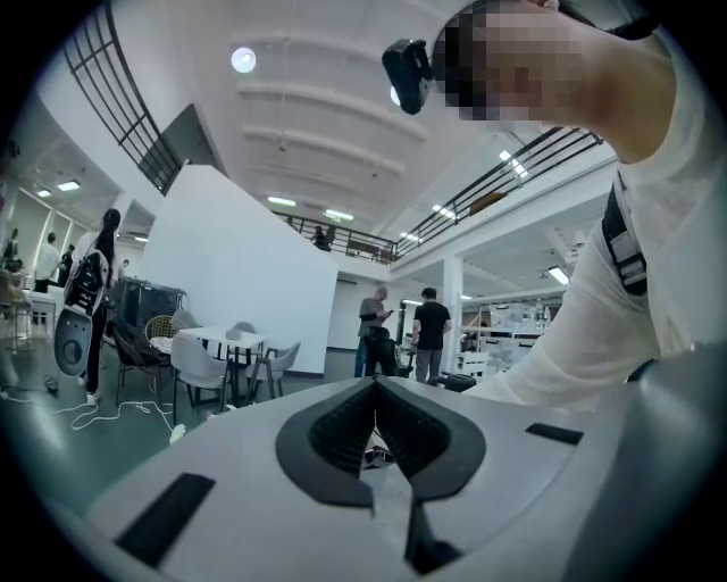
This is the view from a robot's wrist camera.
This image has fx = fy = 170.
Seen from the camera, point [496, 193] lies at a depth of two hundred thirty-one centimetres.
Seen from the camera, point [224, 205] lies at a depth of two hundred fifty-seven centimetres.
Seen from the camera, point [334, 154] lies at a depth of four hundred ninety-seven centimetres.
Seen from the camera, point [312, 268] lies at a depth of three hundred eleven centimetres.
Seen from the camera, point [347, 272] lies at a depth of four hundred eighty-two centimetres.
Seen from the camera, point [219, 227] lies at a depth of two hundred fifty-one centimetres.
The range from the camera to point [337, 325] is five hundred thirty centimetres.
